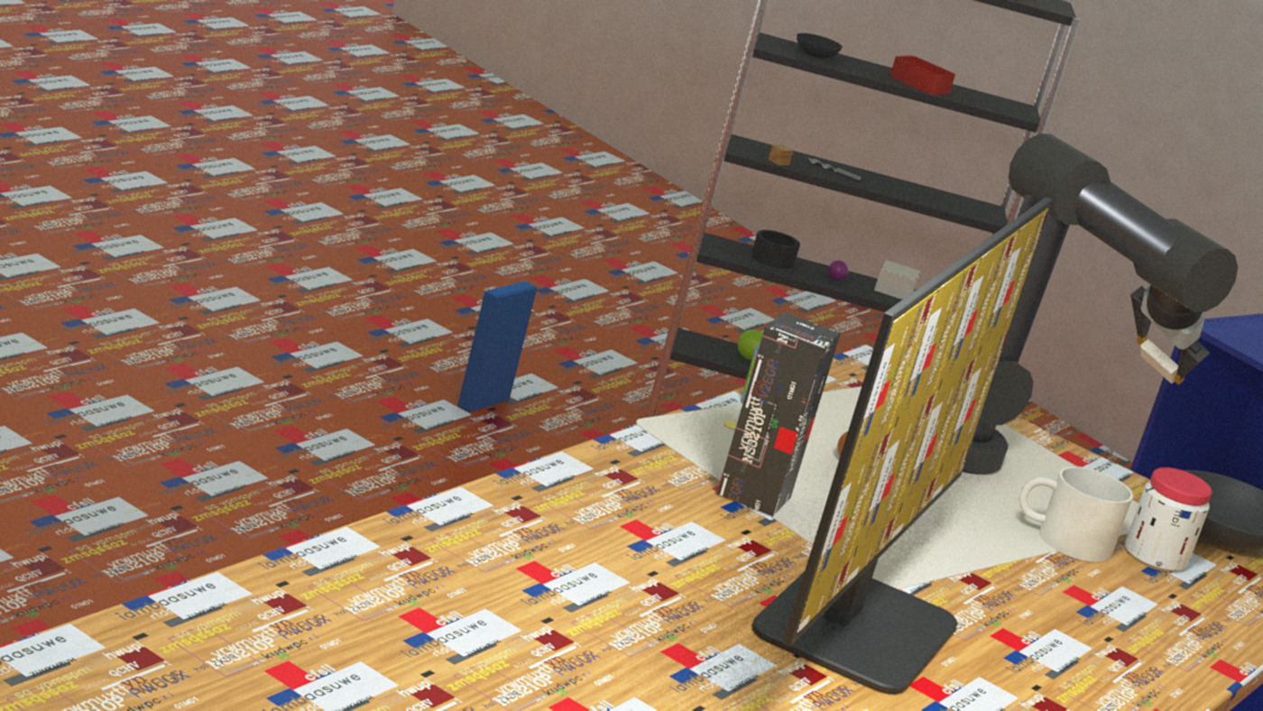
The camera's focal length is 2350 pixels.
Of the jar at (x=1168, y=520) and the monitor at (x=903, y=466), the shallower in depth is the monitor.
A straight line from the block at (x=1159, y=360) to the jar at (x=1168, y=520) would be 0.35 m long.
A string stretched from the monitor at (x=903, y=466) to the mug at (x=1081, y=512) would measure 0.48 m.
